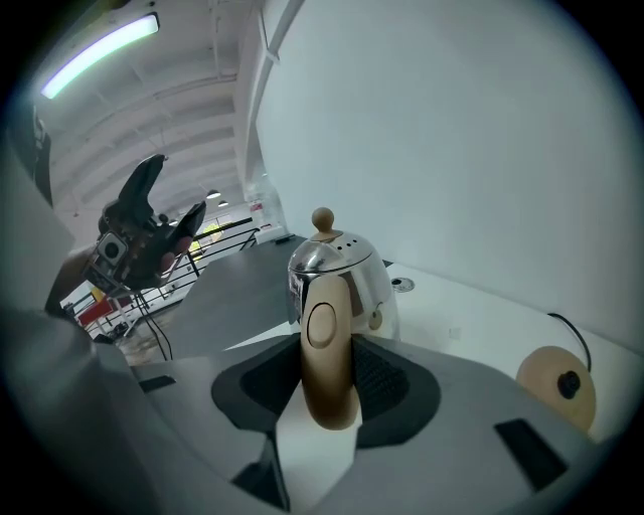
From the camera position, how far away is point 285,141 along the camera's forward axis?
0.85 m

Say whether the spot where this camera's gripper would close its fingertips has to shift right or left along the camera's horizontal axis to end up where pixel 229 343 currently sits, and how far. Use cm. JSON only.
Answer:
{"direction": "left", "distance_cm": 21.0}

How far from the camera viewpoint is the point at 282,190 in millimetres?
1233

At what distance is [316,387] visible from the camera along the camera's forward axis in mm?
90

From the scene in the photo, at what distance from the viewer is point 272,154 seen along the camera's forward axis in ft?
3.85

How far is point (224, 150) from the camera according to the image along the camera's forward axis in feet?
12.00

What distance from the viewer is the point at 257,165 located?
2.79 meters

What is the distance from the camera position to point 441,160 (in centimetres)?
23.9

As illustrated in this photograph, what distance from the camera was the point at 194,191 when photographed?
4052 millimetres

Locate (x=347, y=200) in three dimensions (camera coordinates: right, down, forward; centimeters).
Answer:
(9.6, -22.8, 56.4)

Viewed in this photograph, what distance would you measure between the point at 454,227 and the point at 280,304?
0.47 metres

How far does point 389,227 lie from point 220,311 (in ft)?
1.97

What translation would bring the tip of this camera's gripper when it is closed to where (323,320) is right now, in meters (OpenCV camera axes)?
(0.007, -0.010, -0.004)

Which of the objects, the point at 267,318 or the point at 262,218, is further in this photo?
the point at 262,218

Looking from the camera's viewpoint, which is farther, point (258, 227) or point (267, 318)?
point (258, 227)

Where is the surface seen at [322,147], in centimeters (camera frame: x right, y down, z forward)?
(-0.2, -48.2, 56.7)

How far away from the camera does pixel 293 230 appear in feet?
4.31

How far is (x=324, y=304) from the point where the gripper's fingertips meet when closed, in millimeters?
22

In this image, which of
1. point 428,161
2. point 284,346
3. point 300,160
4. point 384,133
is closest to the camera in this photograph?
point 284,346

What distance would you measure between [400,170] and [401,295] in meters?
0.31

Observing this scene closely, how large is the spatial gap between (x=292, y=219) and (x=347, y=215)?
0.76 m

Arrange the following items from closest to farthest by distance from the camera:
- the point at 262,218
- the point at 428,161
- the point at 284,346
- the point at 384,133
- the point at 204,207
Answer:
1. the point at 284,346
2. the point at 204,207
3. the point at 428,161
4. the point at 384,133
5. the point at 262,218

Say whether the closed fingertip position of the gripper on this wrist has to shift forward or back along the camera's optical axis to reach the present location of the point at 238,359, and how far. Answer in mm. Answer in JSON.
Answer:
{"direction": "back", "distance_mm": 40}

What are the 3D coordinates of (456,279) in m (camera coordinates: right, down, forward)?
(0.322, 0.048, 0.296)

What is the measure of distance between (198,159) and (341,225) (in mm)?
5740

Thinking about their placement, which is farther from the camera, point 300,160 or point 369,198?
point 300,160

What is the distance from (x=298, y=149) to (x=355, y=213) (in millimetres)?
563
